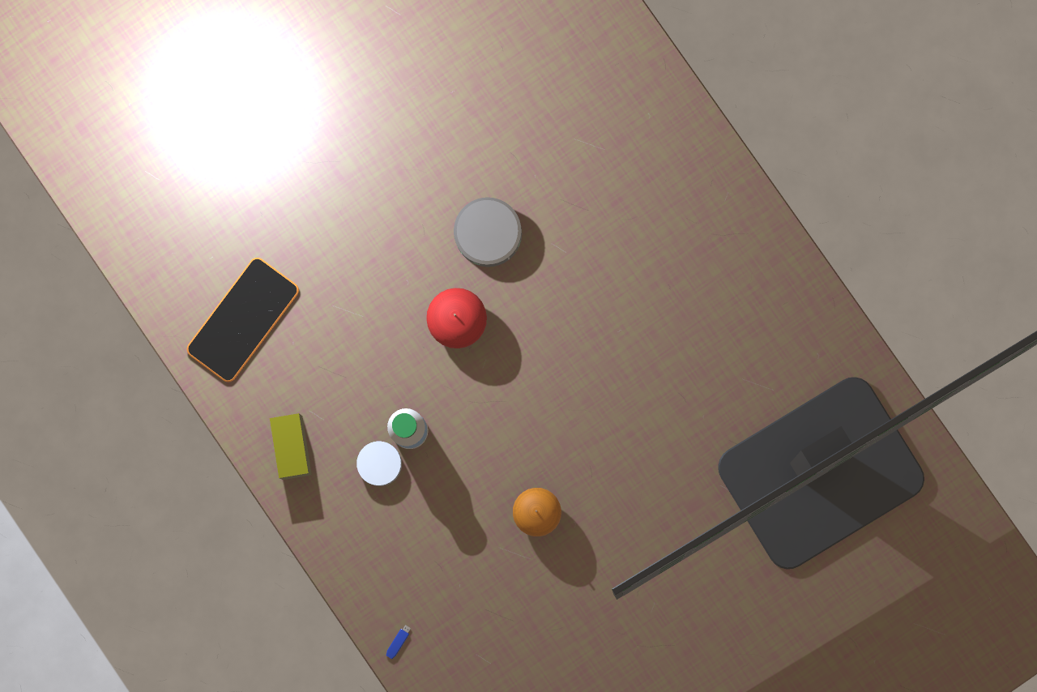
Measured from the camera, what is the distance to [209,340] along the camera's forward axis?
13.386 feet

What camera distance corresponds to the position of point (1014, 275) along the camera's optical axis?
4733 millimetres

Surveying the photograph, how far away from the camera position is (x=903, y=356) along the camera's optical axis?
15.511ft

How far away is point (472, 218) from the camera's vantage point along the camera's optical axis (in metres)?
4.056

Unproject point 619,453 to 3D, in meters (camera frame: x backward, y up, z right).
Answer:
(-4.058, -0.135, 0.127)

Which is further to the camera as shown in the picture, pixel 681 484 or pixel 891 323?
pixel 891 323

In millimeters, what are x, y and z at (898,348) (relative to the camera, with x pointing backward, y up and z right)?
(-4729, -4, 556)

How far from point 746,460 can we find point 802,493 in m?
0.081

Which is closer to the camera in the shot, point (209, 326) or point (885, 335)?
point (209, 326)

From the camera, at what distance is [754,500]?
4036mm

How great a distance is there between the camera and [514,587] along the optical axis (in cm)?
404.6

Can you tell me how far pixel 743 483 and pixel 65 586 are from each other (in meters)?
1.191

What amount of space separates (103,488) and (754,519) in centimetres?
115.5

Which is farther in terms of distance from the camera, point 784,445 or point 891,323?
point 891,323

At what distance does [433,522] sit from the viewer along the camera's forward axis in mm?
4058

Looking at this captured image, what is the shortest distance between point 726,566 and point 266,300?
0.669 m

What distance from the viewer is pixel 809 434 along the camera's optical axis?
4041 mm
